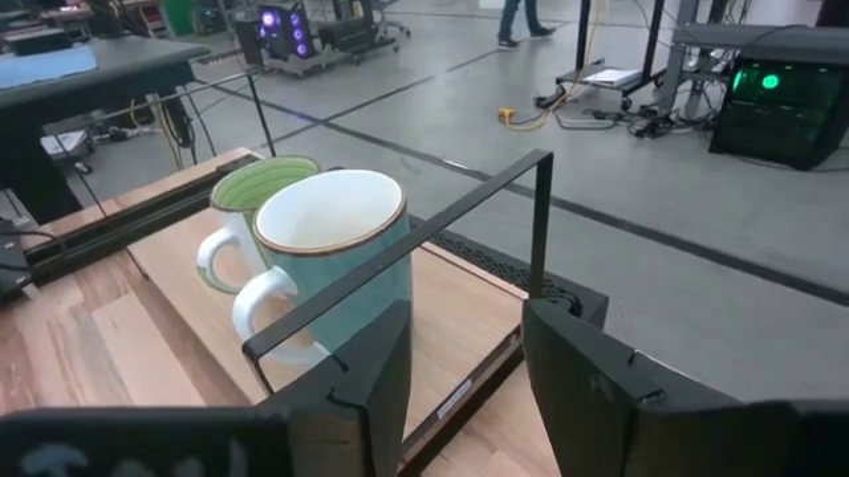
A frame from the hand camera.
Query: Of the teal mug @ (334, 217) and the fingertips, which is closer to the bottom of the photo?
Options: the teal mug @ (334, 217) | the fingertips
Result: the fingertips
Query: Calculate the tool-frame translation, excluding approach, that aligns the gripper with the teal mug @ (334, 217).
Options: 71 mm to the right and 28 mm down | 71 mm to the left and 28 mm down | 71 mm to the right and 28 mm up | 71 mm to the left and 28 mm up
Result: 71 mm to the left and 28 mm down
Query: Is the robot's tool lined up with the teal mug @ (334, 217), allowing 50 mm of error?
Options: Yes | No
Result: No
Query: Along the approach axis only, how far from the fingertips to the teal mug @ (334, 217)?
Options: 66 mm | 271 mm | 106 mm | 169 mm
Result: 169 mm
